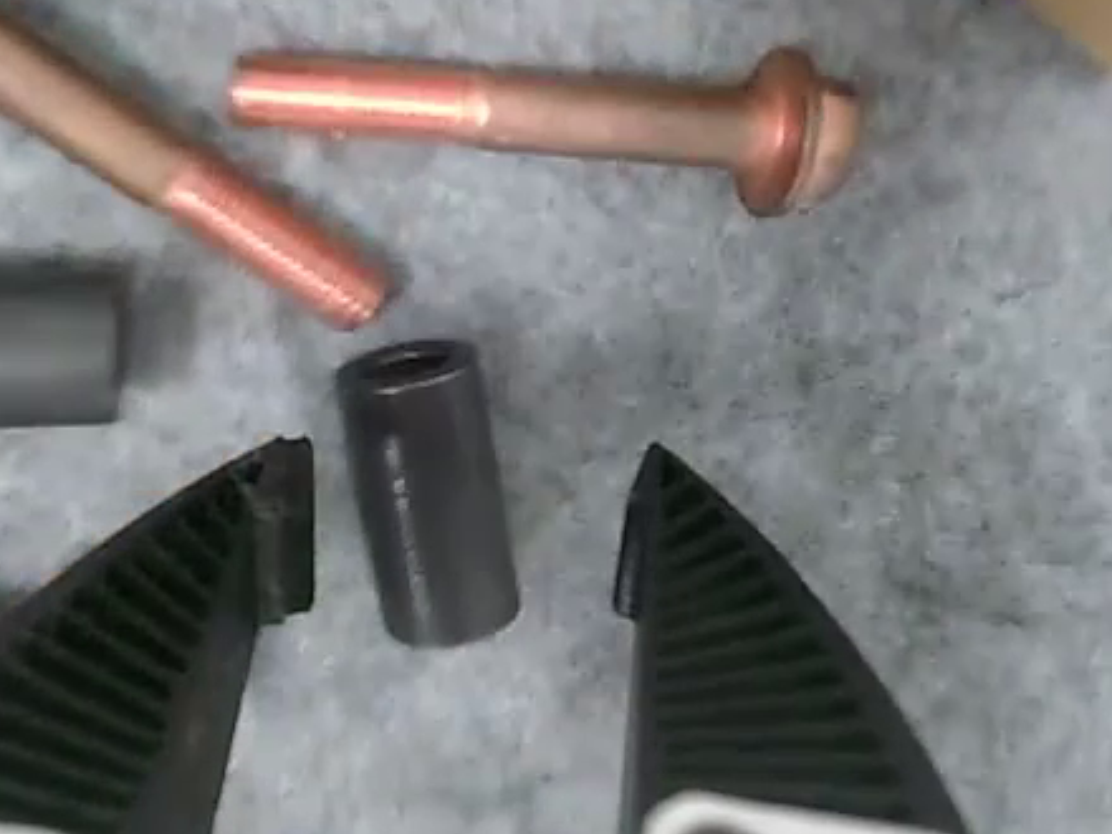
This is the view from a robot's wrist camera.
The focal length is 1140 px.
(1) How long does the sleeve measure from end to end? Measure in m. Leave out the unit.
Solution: 0.037
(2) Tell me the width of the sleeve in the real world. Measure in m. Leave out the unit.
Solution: 0.018
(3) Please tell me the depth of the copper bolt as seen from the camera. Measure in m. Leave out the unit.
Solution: 0.137
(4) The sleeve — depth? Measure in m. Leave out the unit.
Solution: 0.134
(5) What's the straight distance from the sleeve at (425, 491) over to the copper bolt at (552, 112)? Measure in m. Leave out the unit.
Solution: 0.048
